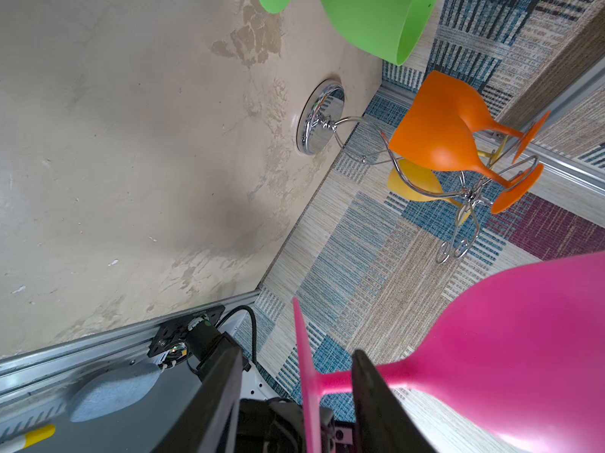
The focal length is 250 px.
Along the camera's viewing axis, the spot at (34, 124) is 18.1 centimetres out.
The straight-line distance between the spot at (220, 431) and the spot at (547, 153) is 90.0 centimetres.
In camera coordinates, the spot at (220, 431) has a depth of 7.3 centimetres.
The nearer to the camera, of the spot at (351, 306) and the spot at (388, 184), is the spot at (388, 184).
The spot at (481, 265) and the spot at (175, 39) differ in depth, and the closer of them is the spot at (175, 39).
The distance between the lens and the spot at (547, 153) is 65.6 centimetres.
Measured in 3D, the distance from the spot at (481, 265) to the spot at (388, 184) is 34.3 centimetres.
